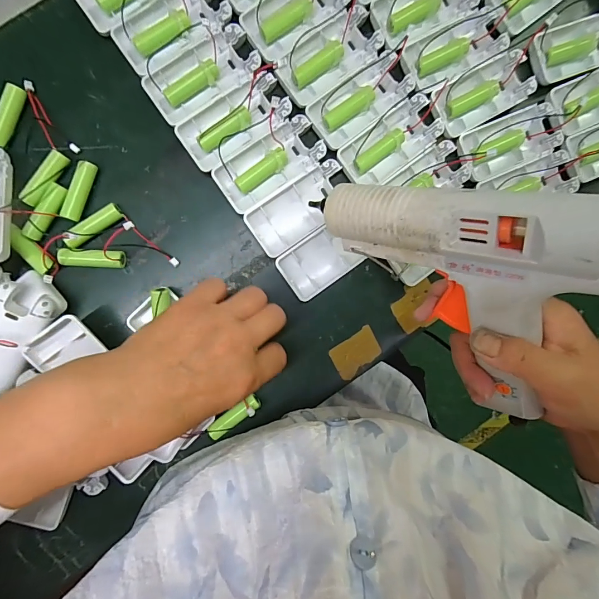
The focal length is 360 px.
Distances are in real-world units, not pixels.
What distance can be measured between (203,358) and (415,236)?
0.152 m

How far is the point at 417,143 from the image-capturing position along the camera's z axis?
1.074 feet

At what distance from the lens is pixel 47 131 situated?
0.972 feet

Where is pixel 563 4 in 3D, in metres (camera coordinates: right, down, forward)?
(0.235, -0.263, 0.323)

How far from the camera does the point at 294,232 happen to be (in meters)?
0.325

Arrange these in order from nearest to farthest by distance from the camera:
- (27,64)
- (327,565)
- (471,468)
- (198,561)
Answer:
(327,565), (198,561), (471,468), (27,64)

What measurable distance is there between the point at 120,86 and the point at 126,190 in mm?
85

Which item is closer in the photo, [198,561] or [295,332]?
[198,561]

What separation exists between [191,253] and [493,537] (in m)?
0.287

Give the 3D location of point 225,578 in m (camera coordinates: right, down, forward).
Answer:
(-0.037, 0.140, 0.182)

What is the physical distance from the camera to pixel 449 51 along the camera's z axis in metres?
0.313

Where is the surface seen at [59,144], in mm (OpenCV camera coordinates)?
(-198, -128, 299)

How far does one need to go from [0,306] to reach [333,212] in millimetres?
257

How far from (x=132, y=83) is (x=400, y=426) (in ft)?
1.095

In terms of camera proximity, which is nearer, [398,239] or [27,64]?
[398,239]

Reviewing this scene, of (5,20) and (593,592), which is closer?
(593,592)

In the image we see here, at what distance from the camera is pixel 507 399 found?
0.849 feet

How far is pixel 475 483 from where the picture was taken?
0.217 meters

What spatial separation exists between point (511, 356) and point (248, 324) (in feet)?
0.553

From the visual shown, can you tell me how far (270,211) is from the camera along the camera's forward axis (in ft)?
1.051

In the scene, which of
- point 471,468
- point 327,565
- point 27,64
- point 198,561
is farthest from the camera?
point 27,64

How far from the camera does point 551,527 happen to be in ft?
0.723

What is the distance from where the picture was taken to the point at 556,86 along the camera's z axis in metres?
0.324
